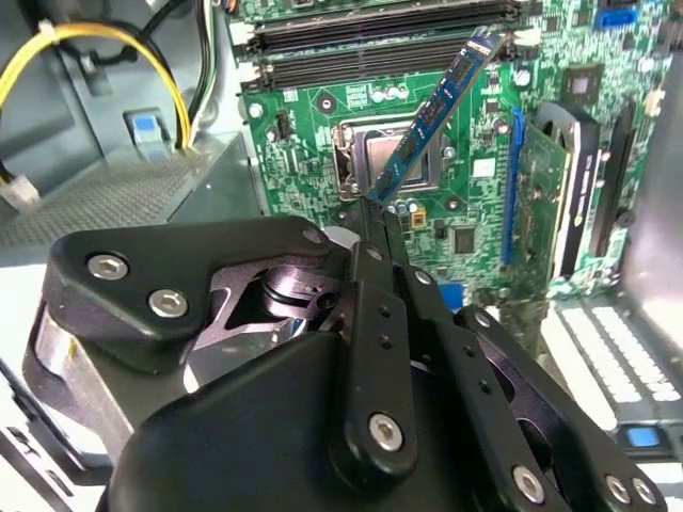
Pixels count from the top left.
Between the motherboard seen at x=311, y=118 and the point at x=127, y=310, which is nearer the lens?
point at x=127, y=310
Work out how far the point at x=512, y=204 is from the point at x=173, y=212. Report lengths in mm. Number only.
204
What's the range from the camera to the point at x=291, y=259 in mm? Number only.
113
